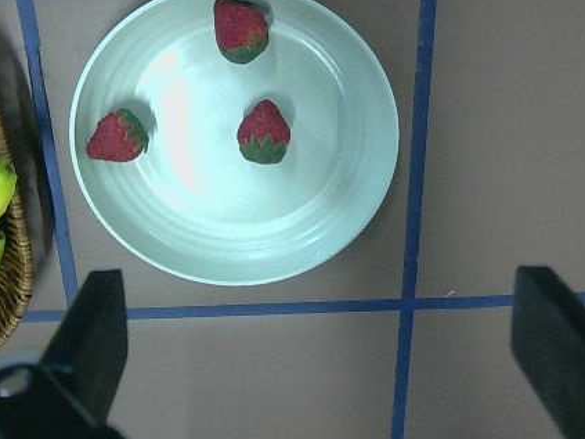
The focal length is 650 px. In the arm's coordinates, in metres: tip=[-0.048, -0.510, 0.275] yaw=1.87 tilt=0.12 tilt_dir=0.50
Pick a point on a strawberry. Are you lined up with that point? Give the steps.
Strawberry: pixel (264, 135)
Going straight down, the gripper lands at: (288, 61)
Gap right in the picture ≈ -0.015 m
Gap up in the picture ≈ -0.037 m
Picture right, in the arm's axes = (cos(yaw), sin(yaw)) = (cos(1.87), sin(1.87)) = (-0.295, 0.956)
Picture up, in the arm's axes = (-sin(yaw), cos(yaw)) = (-0.956, -0.295)
Move = gap right × picture right + gap up × picture up = -0.015 × (-0.295, 0.956) + (-0.037) × (-0.956, -0.295) = (0.040, -0.003) m
Target = tip + move = (-0.048, -0.510) + (0.040, -0.003) = (-0.008, -0.513) m
Length of the move = √(0.040² + (-0.003)²) = 0.040 m
Lined up (within 0.02 m)? 0.040 ≥ 0.02, so no
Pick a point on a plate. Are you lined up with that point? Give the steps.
Plate: pixel (209, 215)
Going straight down, the gripper lands at: (288, 61)
Gap right in the picture ≈ -0.053 m
Gap up in the picture ≈ -0.103 m
Picture right, in the arm's axes = (cos(yaw), sin(yaw)) = (cos(1.87), sin(1.87)) = (-0.295, 0.956)
Picture up, in the arm's axes = (-sin(yaw), cos(yaw)) = (-0.956, -0.295)
Move = gap right × picture right + gap up × picture up = -0.053 × (-0.295, 0.956) + (-0.103) × (-0.956, -0.295) = (0.114, -0.020) m
Target = tip + move = (-0.048, -0.510) + (0.114, -0.020) = (0.066, -0.530) m
Length of the move = √(0.114² + (-0.020)²) = 0.116 m
Lined up (within 0.02 m)? 0.116 ≥ 0.02, so no
